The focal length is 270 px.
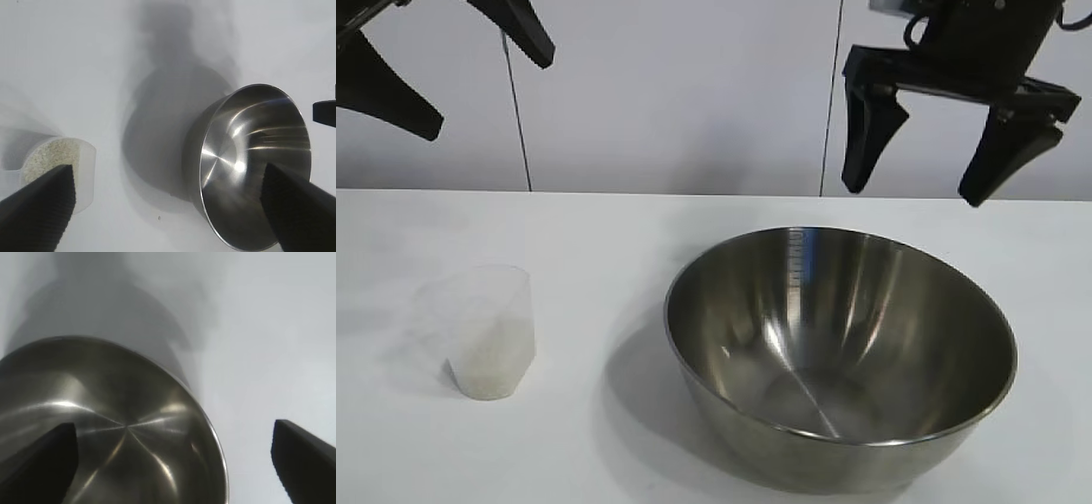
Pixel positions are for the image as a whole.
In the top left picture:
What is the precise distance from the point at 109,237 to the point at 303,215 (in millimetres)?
284

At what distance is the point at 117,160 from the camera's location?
13.00 inches

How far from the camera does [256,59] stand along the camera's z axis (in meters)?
0.423

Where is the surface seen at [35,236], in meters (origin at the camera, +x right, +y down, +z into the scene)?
(-0.045, 0.039, 0.092)

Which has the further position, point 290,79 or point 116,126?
point 290,79

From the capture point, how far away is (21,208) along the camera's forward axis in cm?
8.4

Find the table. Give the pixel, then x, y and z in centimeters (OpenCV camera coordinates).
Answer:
(79,63), at (-10.5, -6.4, 31.1)

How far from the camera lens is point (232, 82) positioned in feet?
1.333

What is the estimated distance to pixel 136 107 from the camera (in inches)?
13.44

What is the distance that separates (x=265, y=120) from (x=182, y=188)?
0.469 feet

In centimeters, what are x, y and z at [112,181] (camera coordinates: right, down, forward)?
(-7.1, 7.5, 32.8)

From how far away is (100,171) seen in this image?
0.320 meters

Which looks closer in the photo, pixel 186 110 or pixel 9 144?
pixel 9 144

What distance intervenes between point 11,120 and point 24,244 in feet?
0.770

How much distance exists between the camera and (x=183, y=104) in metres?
0.372

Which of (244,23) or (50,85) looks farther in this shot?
(244,23)

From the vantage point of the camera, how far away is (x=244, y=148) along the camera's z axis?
37.2cm

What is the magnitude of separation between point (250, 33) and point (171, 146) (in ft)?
0.688
